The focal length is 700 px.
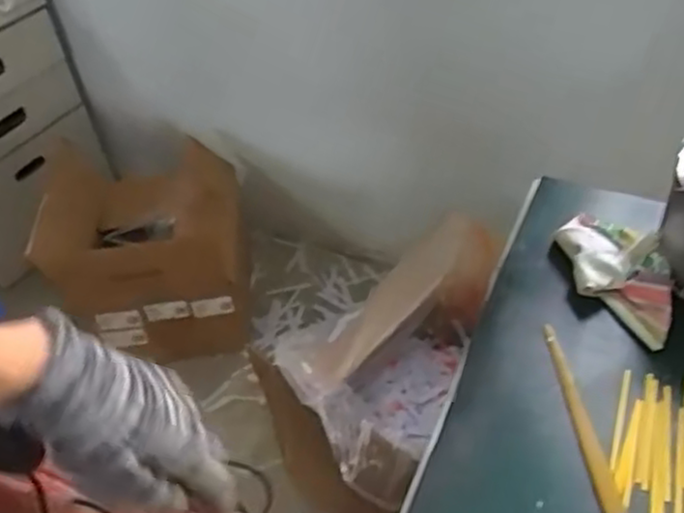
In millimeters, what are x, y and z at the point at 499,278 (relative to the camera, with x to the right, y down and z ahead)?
(159, 22, 688)

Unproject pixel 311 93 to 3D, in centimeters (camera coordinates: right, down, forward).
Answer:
(-6.3, -36.1, 155.0)

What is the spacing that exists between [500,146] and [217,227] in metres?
0.632

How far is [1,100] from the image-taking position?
60.74 inches

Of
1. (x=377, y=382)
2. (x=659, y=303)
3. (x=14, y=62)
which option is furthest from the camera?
(x=14, y=62)

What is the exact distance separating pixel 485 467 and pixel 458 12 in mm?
1000

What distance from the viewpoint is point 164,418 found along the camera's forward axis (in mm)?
414

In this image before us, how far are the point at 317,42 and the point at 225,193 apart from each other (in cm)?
39.7

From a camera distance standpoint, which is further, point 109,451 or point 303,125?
point 303,125

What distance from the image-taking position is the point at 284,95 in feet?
5.139

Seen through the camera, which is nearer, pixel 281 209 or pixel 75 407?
pixel 75 407

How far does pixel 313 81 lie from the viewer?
153.5cm

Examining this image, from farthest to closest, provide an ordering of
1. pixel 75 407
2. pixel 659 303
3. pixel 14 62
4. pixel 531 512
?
1. pixel 14 62
2. pixel 659 303
3. pixel 531 512
4. pixel 75 407

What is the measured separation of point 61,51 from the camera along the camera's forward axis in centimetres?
158.5

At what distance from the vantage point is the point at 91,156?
165.1 cm

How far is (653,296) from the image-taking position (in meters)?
0.634

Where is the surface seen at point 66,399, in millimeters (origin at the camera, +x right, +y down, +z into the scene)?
(-129, 67, 364)

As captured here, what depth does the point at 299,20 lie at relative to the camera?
151.2 centimetres

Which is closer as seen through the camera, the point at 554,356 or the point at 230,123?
the point at 554,356

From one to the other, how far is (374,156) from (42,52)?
720 mm

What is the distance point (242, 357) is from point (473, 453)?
986 mm

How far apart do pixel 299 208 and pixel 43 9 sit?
0.667 metres

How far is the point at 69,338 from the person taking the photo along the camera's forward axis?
1.257 ft
